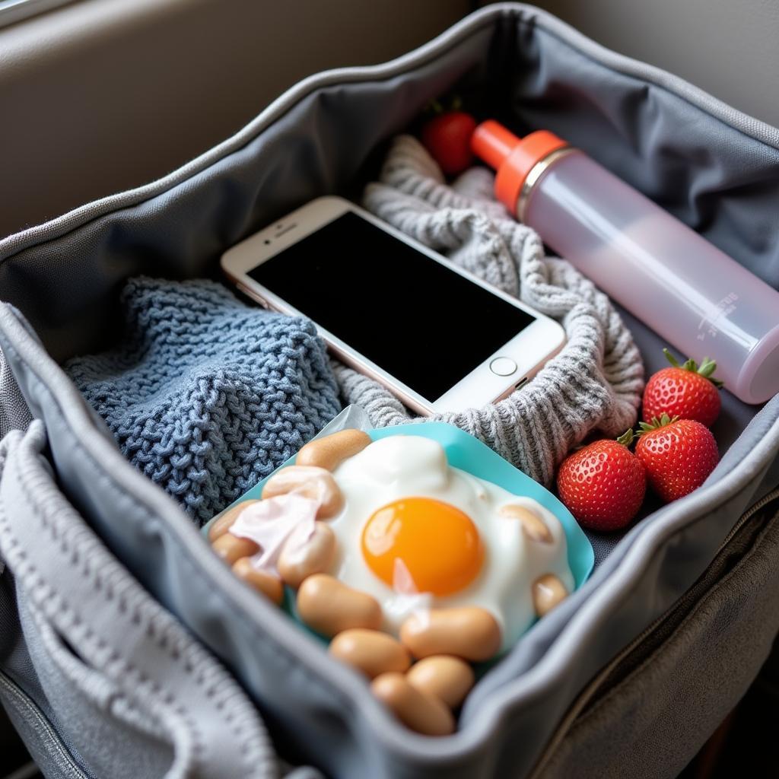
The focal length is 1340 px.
Input: Depth reading at the beige bean at x=453, y=633?
A: 1027 millimetres
B: 466 millimetres
C: 692 millimetres
Output: B
Input: Depth reading at the fried egg at x=438, y=536?
A: 258 millimetres
B: 904 millimetres
C: 483 millimetres
Output: C
Input: Depth reading at the blue knitted blanket at x=207, y=389?
A: 542 millimetres
B: 1016 millimetres
Output: A
Input: Depth reading at the gray knitted scarf at x=523, y=276?
A: 627 millimetres
B: 376 millimetres
C: 225 millimetres
Output: A
